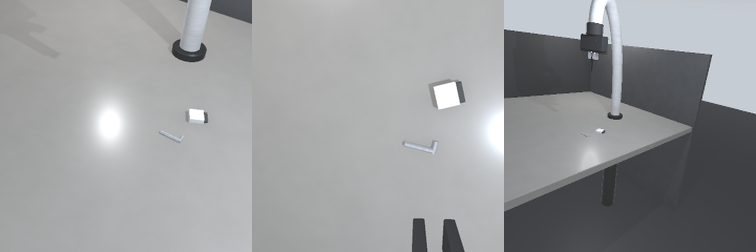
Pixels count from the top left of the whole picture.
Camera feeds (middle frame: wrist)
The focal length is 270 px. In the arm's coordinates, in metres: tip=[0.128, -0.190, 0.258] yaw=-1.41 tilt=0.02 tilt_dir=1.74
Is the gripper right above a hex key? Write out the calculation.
Hex key: at (423, 148)
Going straight down, the gripper lands at: (421, 121)
Offset right in the image ≈ 0.004 m
Offset up in the image ≈ -0.038 m
Image right, in the arm's axes = (cos(yaw), sin(yaw)) = (cos(-1.41), sin(-1.41)) = (0.160, -0.987)
Image up, in the arm's axes = (-sin(yaw), cos(yaw)) = (0.987, 0.160)
Move = offset right * image right + offset up * image up = 0.004 * (0.160, -0.987) + (-0.038) * (0.987, 0.160) = (-0.037, -0.010) m
New position = tip + move = (0.128, -0.190) + (-0.037, -0.010) = (0.091, -0.200) m
Length of the move = sqrt((-0.037)^2 + (-0.010)^2) = 0.038 m
Lined up (within 0.02 m)? 0.038 >= 0.02, so no
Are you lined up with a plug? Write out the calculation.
Plug: at (449, 95)
Going straight down, the gripper lands at: (421, 121)
Offset right in the image ≈ 0.036 m
Offset up in the image ≈ 0.038 m
Image right, in the arm's axes = (cos(yaw), sin(yaw)) = (cos(-1.41), sin(-1.41)) = (0.160, -0.987)
Image up, in the arm's axes = (-sin(yaw), cos(yaw)) = (0.987, 0.160)
Move = offset right * image right + offset up * image up = 0.036 * (0.160, -0.987) + 0.038 * (0.987, 0.160) = (0.043, -0.029) m
New position = tip + move = (0.128, -0.190) + (0.043, -0.029) = (0.171, -0.219) m
Length of the move = sqrt(0.043^2 + (-0.029)^2) = 0.052 m
Lined up (within 0.02 m)? 0.052 >= 0.02, so no
